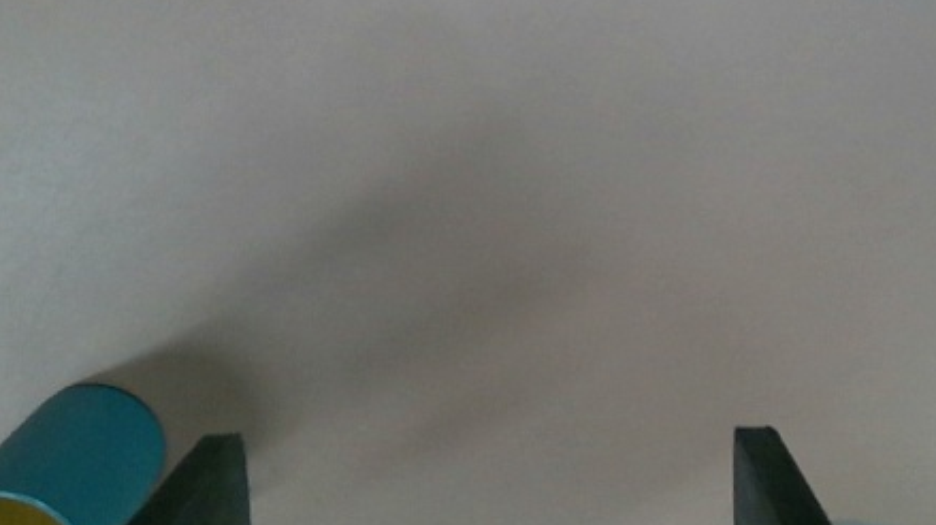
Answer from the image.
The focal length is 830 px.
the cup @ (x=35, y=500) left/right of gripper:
left
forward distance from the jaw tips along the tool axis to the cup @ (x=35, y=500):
187 millimetres
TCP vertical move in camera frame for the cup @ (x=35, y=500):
down
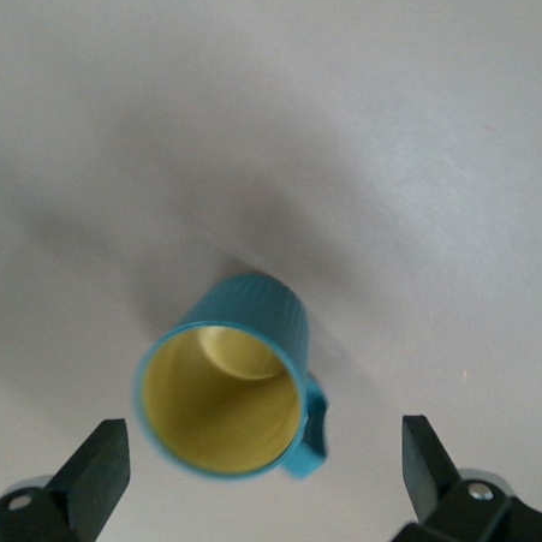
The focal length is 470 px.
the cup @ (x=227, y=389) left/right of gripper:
left
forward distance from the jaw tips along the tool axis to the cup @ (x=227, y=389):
117 millimetres
